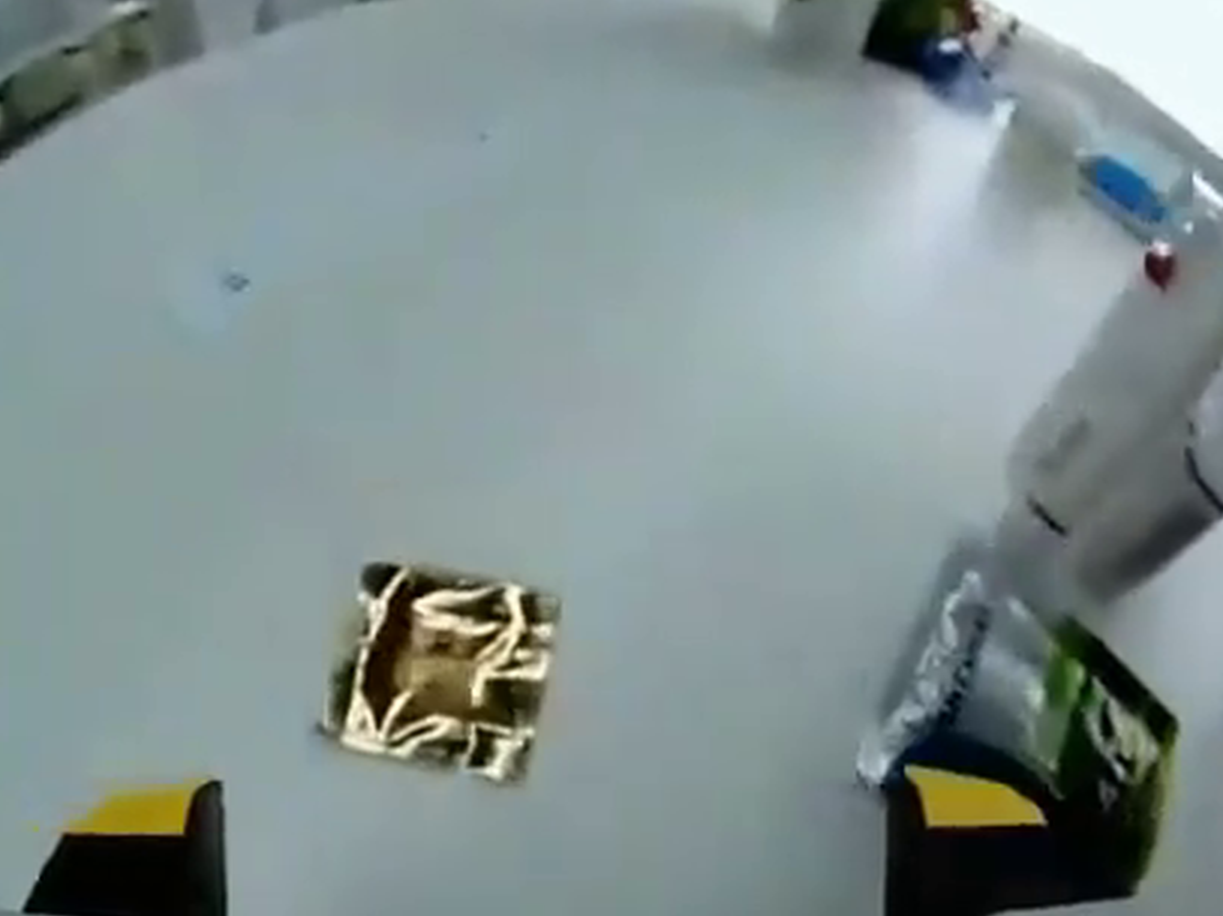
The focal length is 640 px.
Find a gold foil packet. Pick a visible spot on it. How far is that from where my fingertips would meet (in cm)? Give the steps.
Where the fingertips would meet: at (519, 759), depth ≈ 12.4 cm
Gold foil packet: at (443, 668), depth ≈ 18.8 cm
Ahead = object depth - fingertip depth = 18.8 - 12.4 = 6.4 cm
Right of the fingertips ≈ -2.4 cm
Down from the fingertips ≈ -0.4 cm
Total distance = √(ahead² + right² + down²) = √(6.4² + (-2.4)² + (-0.4)²) = 6.8 cm
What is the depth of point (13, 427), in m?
0.237
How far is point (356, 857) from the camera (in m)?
0.155
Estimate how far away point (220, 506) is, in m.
0.217
